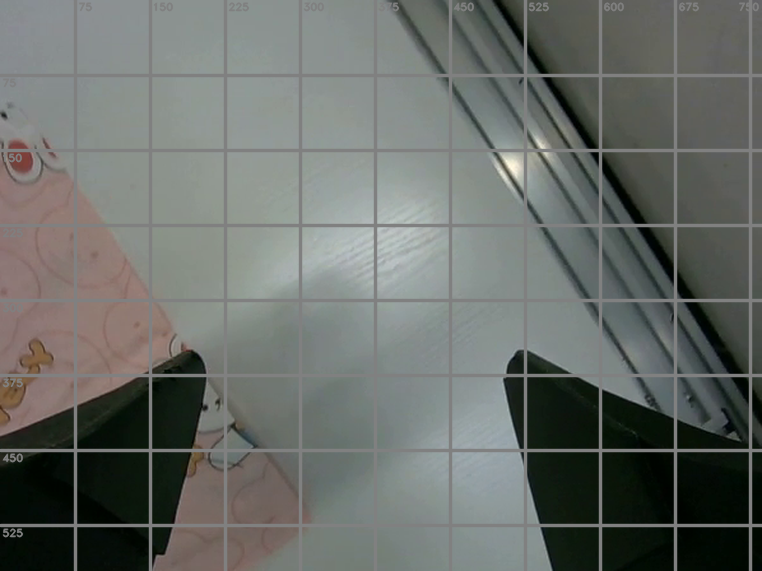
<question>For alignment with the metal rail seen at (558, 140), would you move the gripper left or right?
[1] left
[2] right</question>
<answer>2</answer>
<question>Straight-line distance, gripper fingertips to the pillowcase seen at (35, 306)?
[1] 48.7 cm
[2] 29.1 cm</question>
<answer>2</answer>
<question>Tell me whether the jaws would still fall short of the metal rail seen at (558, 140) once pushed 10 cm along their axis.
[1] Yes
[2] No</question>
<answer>1</answer>
